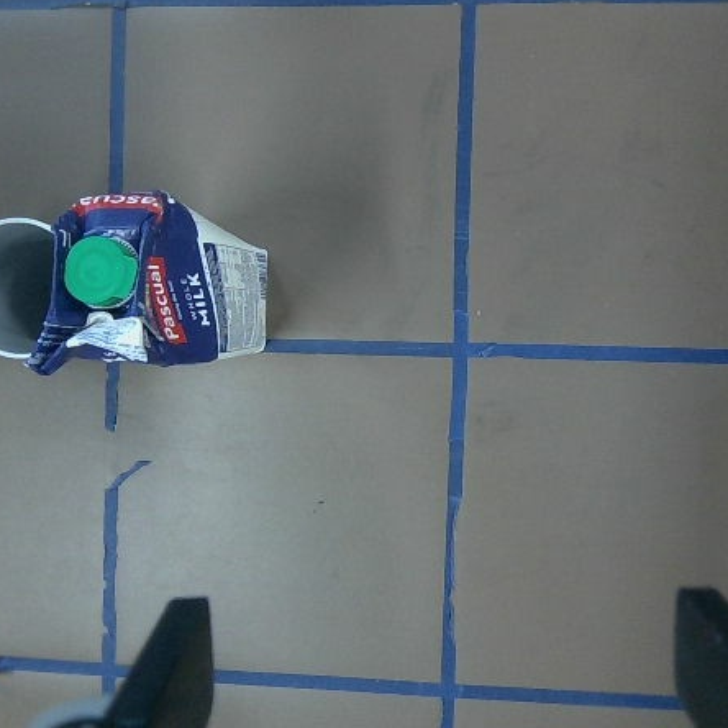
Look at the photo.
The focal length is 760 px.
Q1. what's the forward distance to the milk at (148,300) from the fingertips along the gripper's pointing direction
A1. 20.4cm

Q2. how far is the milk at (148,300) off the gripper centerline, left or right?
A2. left: 12.2cm

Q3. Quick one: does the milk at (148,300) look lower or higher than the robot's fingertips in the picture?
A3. higher

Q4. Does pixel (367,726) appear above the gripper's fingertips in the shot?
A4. no

